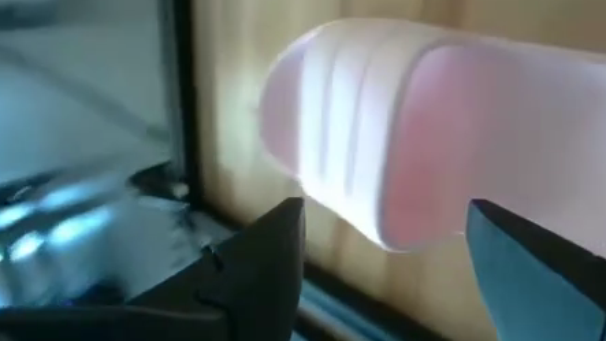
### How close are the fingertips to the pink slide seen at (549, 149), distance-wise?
Something like 4.2 inches.

